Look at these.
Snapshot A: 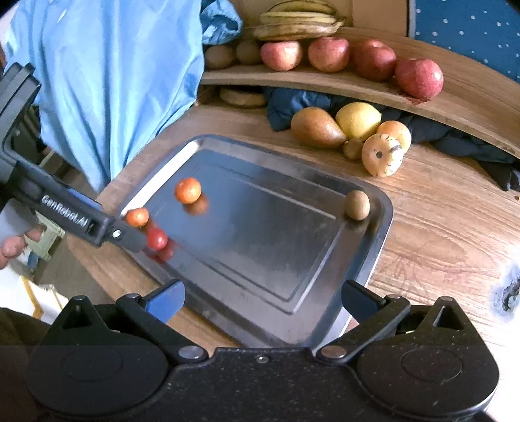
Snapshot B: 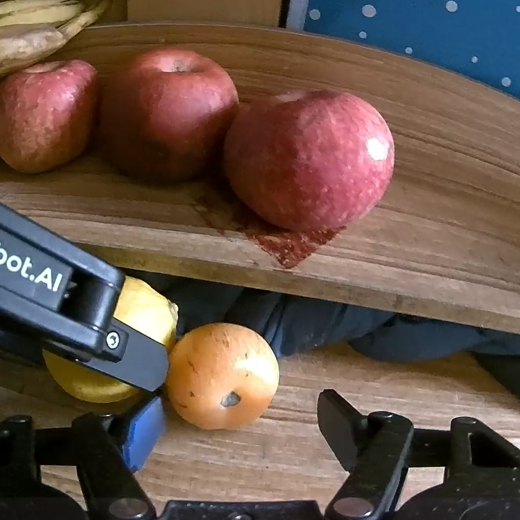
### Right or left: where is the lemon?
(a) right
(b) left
b

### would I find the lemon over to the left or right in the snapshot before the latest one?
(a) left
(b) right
b

